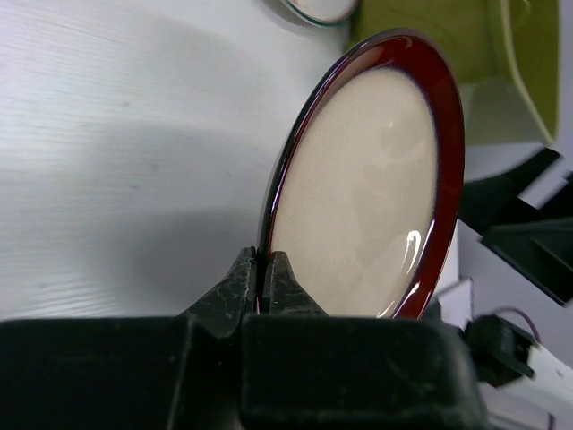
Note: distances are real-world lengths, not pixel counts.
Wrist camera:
For the log: distance between the spot at pixel (x=101, y=232) and the spot at pixel (x=517, y=353)?
0.513 m.
Between the spot at pixel (x=170, y=249) and the spot at pixel (x=466, y=41), how far is it?
0.320 m.
What's the depth to the spot at pixel (x=309, y=115)?
0.133 m.
Depth reading at the spot at pixel (x=170, y=249)?
0.255 m.
What's the z-distance of the spot at pixel (x=269, y=84) from the camera?
0.323 m.
Tell me the distance between the camera and the spot at pixel (x=400, y=193).
0.229 m.
When you look at this photo, can you tell me which of the two, the spot at pixel (x=101, y=232) or the spot at pixel (x=517, y=353), is positioned farther away from the camera that took it?
The spot at pixel (x=517, y=353).
